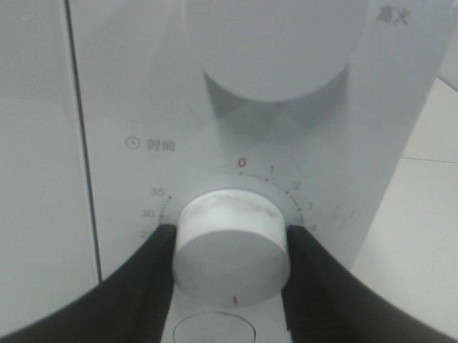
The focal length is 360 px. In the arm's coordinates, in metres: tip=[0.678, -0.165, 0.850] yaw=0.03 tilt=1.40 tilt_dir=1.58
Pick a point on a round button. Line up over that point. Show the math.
Round button: pixel (215, 333)
Where the gripper would land: (230, 251)
Offset right in the picture ≈ 0.001 m
Offset up in the picture ≈ 0.006 m (measured parallel to the ground, though from here the point appears below the landing spot)
Picture right, in the arm's axes = (cos(yaw), sin(yaw)) = (cos(0.03), sin(0.03)) = (1.000, 0.030)
Picture up, in the arm's axes = (-sin(yaw), cos(yaw)) = (-0.030, 1.000)
Move = offset right · picture right + offset up · picture up = 0.001 · (1.000, 0.030) + 0.006 · (-0.030, 1.000) = (0.001, 0.006) m
Target = tip + move = (0.678, -0.165) + (0.001, 0.006) = (0.679, -0.159) m
Length of the move = √(0.001² + 0.006²) = 0.006 m
Lined up before the move (within 0.02 m)? 0.006 < 0.02, so yes
